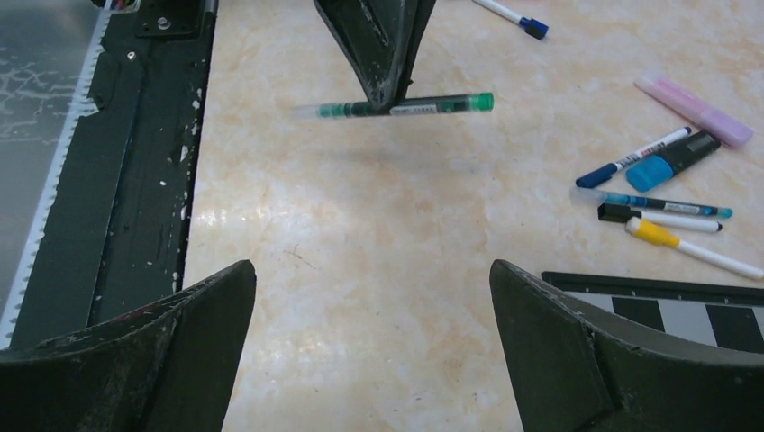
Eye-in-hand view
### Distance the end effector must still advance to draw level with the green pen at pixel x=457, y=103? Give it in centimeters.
9.5

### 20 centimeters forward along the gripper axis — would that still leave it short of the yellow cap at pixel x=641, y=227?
no

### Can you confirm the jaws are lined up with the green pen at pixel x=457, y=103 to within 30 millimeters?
no

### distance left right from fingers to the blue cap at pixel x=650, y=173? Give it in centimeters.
25.0 to the right

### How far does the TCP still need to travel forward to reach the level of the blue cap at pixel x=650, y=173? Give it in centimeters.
17.8

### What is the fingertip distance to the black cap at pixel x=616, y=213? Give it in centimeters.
28.4

